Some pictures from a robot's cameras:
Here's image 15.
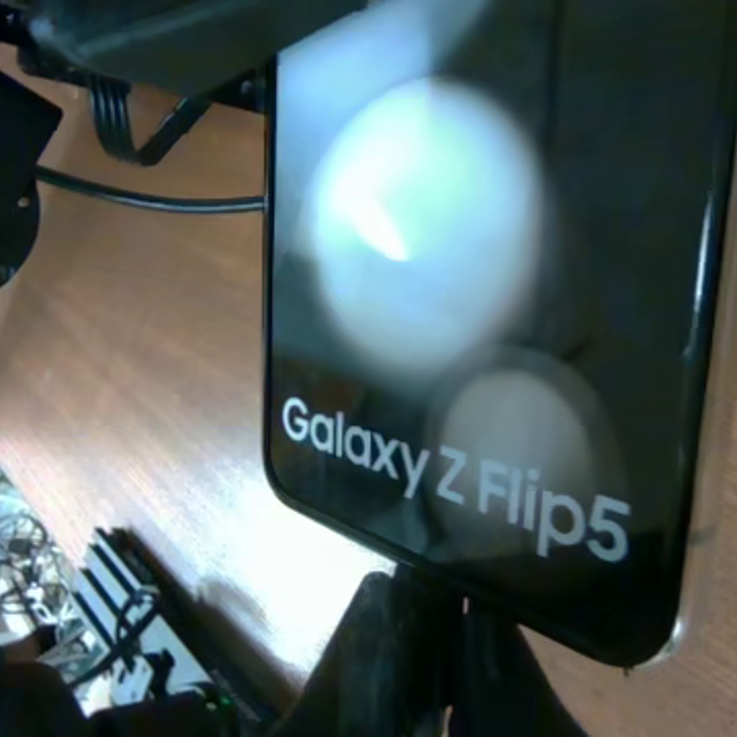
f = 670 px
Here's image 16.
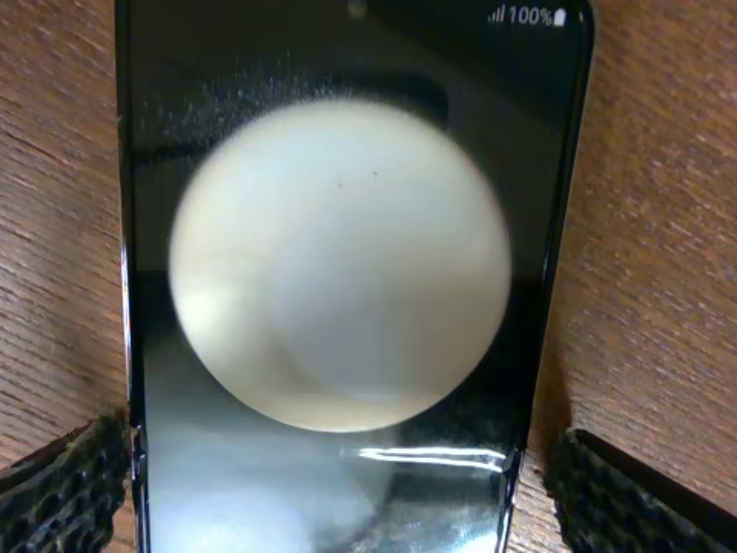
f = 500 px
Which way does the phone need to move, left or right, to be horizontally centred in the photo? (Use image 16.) right
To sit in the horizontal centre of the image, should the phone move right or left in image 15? left
